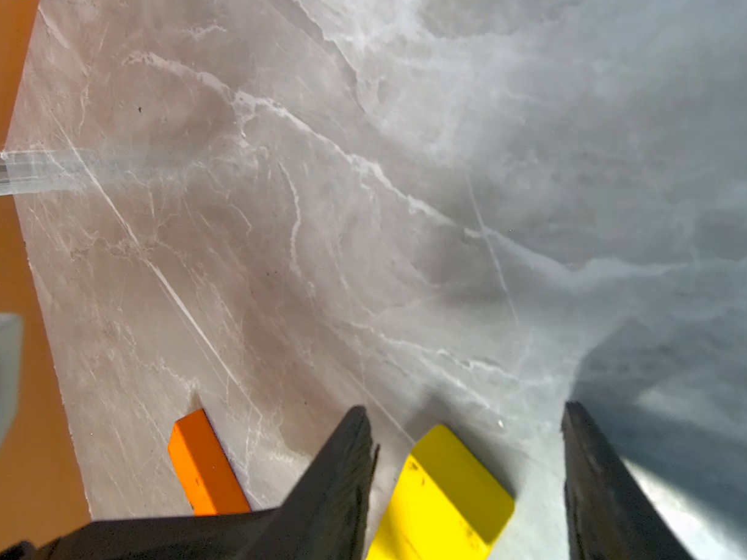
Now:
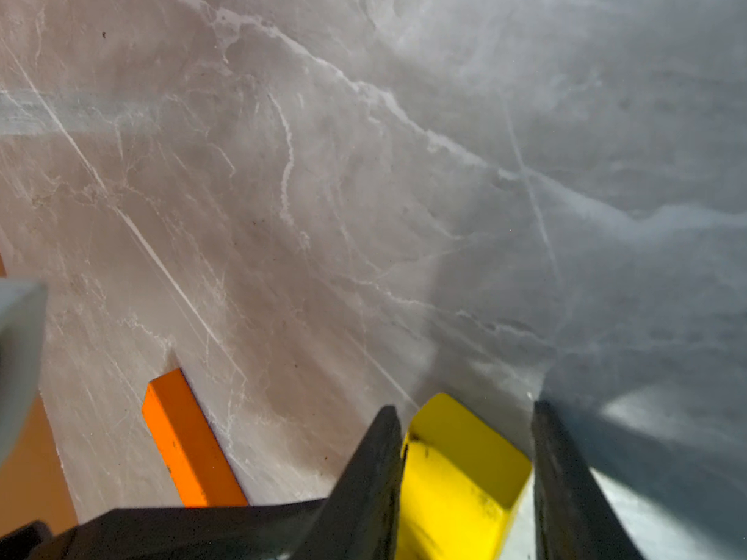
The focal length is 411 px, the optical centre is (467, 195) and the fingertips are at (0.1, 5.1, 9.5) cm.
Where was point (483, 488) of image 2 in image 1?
[468, 522]
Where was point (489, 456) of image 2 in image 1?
[473, 485]
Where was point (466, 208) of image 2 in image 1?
[441, 260]
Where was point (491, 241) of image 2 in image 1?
[462, 288]
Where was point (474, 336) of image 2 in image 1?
[453, 371]
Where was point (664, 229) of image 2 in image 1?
[593, 278]
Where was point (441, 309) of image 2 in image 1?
[425, 348]
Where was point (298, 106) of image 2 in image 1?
[303, 173]
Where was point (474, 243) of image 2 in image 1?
[449, 290]
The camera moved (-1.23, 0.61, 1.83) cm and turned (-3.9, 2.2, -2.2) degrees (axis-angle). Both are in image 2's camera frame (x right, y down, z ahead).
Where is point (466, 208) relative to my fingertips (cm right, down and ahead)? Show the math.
Match in image 1: (441, 260)
Lens distortion: small
With the camera's turn undone = (441, 260) rotated by (3.9, -2.2, 2.2) degrees = (423, 230)
Parallax in x = 423 − 466 = -43 px
Pixels from centre = 423 − 467 = -44 px
Depth = (focal length × move right − pixels from centre × move ahead) ÷ parallax = (411 × (-1.23) − (-44) × 1.83) ÷ (-43) = (-505.53 − (-80.52)) ÷ (-43) = -425.01 ÷ (-43) = 9.9 cm
Right of the camera = (x − centre x) × depth ÷ focal length = (466 − 467) × 9.9 ÷ 411 = 0.0 cm
Down from the camera = (y − centre y) × depth ÷ focal length = (208 − 195) × 9.9 ÷ 411 = 0.3 cm
From the fingertips = (right, down, depth) − fingertips = (0.0, 0.3, 9.9) − (0.1, 5.1, 9.5) = (-0.1, -4.8, 0.4) cm
Is that point where the fingertips would close? no
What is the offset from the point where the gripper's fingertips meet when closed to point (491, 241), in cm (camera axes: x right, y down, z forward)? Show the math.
Match in image 1: (462, 288)
Lens distortion: small
With the camera's turn undone = (462, 288) rotated by (3.9, -2.2, 2.2) degrees = (443, 259)
Parallax in x = 443 − 491 = -48 px
Pixels from centre = 443 − 467 = -24 px
Depth = (focal length × move right − pixels from centre × move ahead) ÷ parallax = (411 × (-1.23) − (-24) × 1.83) ÷ (-48) = (-505.53 − (-43.92)) ÷ (-48) = -461.61 ÷ (-48) = 9.6 cm
Right of the camera = (x − centre x) × depth ÷ focal length = (491 − 467) × 9.6 ÷ 411 = 0.6 cm
Down from the camera = (y − centre y) × depth ÷ focal length = (241 − 195) × 9.6 ÷ 411 = 1.1 cm
From the fingertips = (right, down, depth) − fingertips = (0.6, 1.1, 9.6) − (0.1, 5.1, 9.5) = (0.5, -4.0, 0.1) cm
Is that point where the fingertips would close? no
